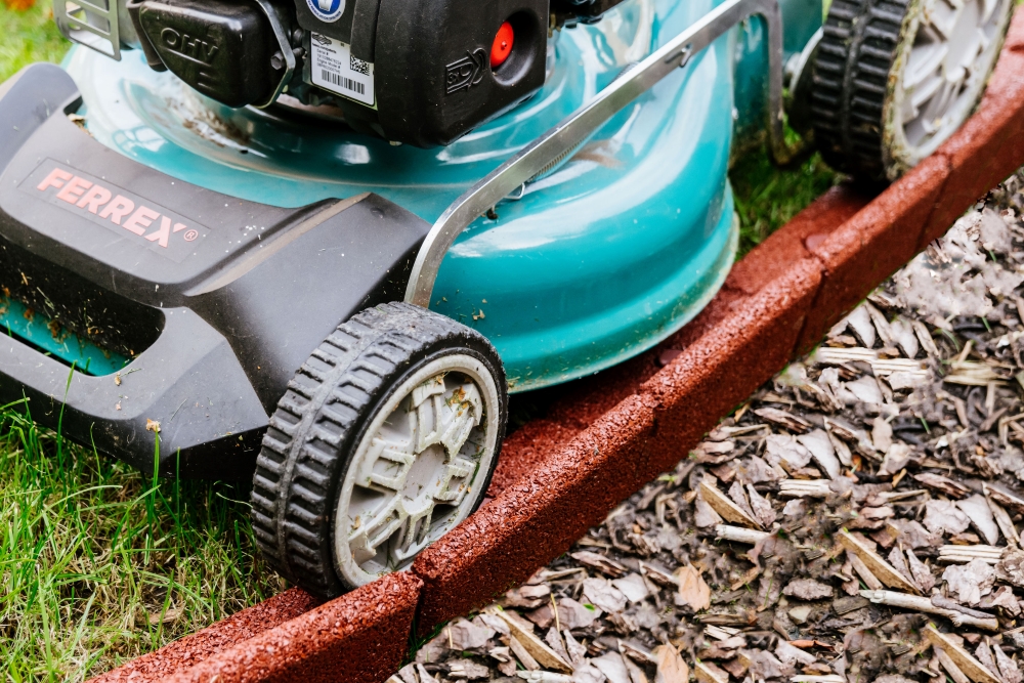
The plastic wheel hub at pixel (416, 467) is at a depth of 0.950 m.
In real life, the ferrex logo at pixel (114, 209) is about 0.107 m long.
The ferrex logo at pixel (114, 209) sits 1.008 m from the camera.
